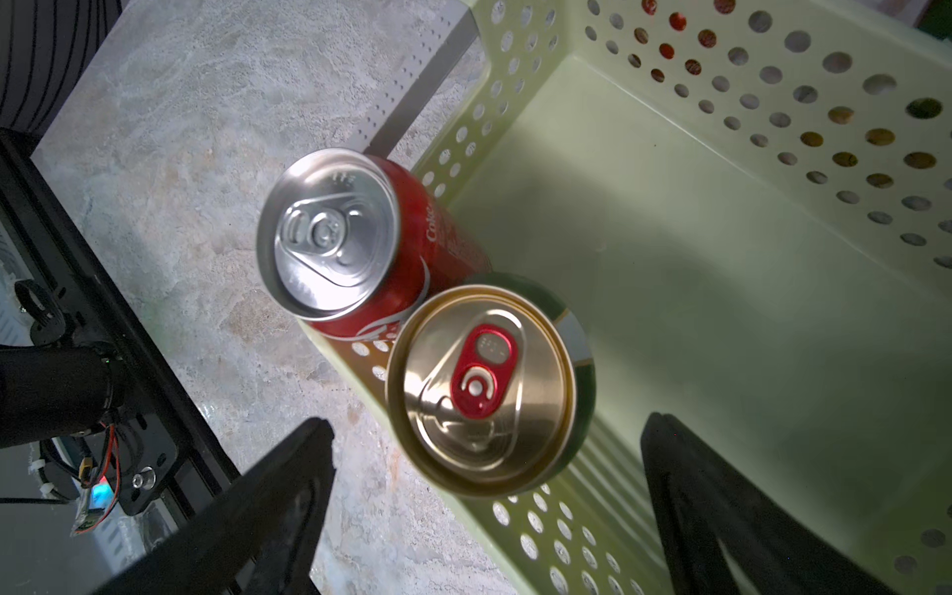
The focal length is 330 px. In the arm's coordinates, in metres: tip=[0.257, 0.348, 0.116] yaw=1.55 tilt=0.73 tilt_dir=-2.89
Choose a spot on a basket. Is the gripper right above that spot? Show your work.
Basket: pixel (705, 153)
Where the gripper would land: (484, 484)
Error right in the image ≈ 0.107 m
Error up in the image ≈ 0.145 m
Image right, in the arm's axes = (cos(yaw), sin(yaw)) = (cos(1.55), sin(1.55)) = (0.021, 1.000)
Image up, in the arm's axes = (-sin(yaw), cos(yaw)) = (-1.000, 0.021)
Move = error right × image right + error up × image up = 0.107 × (0.021, 1.000) + 0.145 × (-1.000, 0.021) = (-0.143, 0.110) m
New position = tip + move = (0.257, 0.348) + (-0.143, 0.110) = (0.114, 0.458) m
Distance to move = √((-0.143)² + 0.110²) = 0.180 m
Lined up (within 0.02 m)? 0.180 ≥ 0.02, so no
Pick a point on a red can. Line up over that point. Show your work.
Red can: pixel (362, 246)
Where the gripper would land: (484, 484)
Error right in the image ≈ -0.036 m
Error up in the image ≈ 0.064 m
Image right, in the arm's axes = (cos(yaw), sin(yaw)) = (cos(1.55), sin(1.55)) = (0.021, 1.000)
Image up, in the arm's axes = (-sin(yaw), cos(yaw)) = (-1.000, 0.021)
Move = error right × image right + error up × image up = -0.036 × (0.021, 1.000) + 0.064 × (-1.000, 0.021) = (-0.065, -0.035) m
New position = tip + move = (0.257, 0.348) + (-0.065, -0.035) = (0.192, 0.313) m
Distance to move = √((-0.065)² + (-0.035)²) = 0.074 m
Already lined up (within 0.02 m)? 0.074 ≥ 0.02, so no
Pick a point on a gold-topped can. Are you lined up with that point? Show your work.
Gold-topped can: pixel (491, 368)
Where the gripper would land: (484, 484)
Error right in the image ≈ 0.004 m
Error up in the image ≈ 0.030 m
Image right, in the arm's axes = (cos(yaw), sin(yaw)) = (cos(1.55), sin(1.55)) = (0.021, 1.000)
Image up, in the arm's axes = (-sin(yaw), cos(yaw)) = (-1.000, 0.021)
Move = error right × image right + error up × image up = 0.004 × (0.021, 1.000) + 0.030 × (-1.000, 0.021) = (-0.030, 0.005) m
New position = tip + move = (0.257, 0.348) + (-0.030, 0.005) = (0.227, 0.353) m
Distance to move = √((-0.030)² + 0.005²) = 0.030 m
Lined up (within 0.02 m)? 0.030 ≥ 0.02, so no
